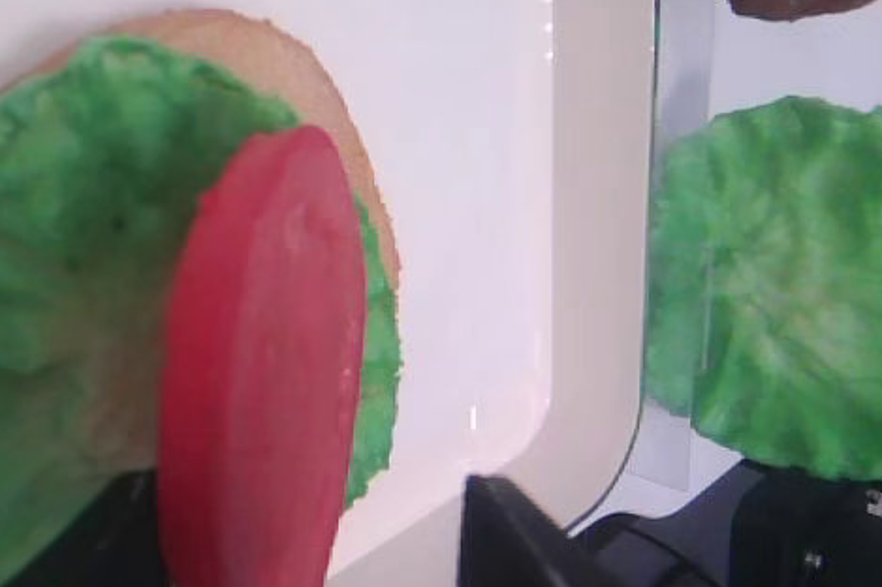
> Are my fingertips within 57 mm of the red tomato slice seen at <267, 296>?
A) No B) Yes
B)
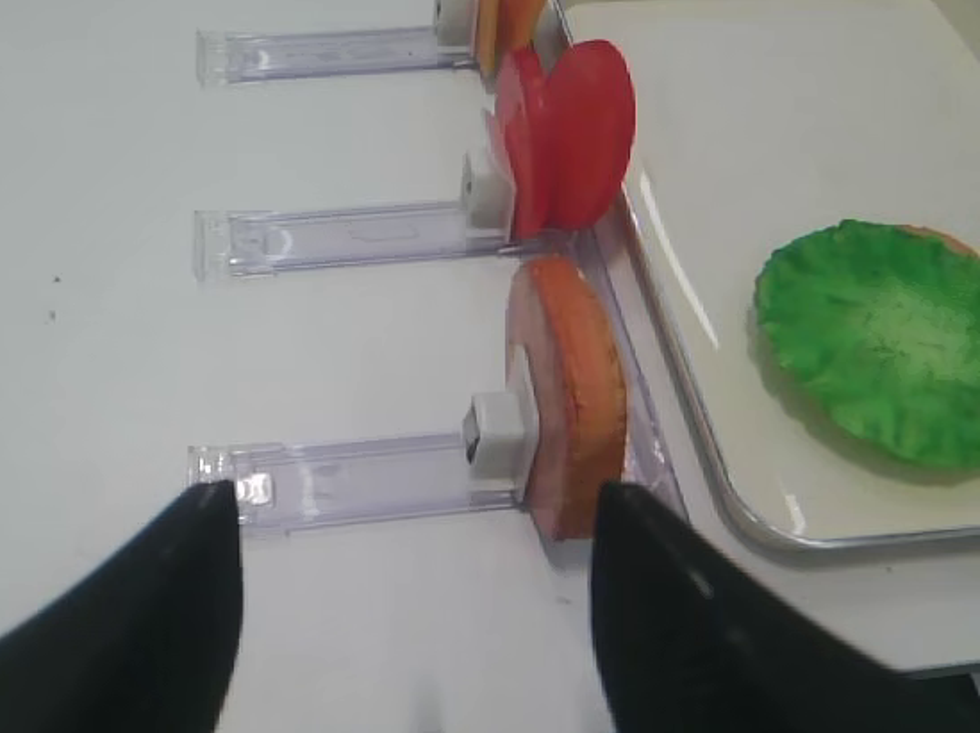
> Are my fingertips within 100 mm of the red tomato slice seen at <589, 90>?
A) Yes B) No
B)
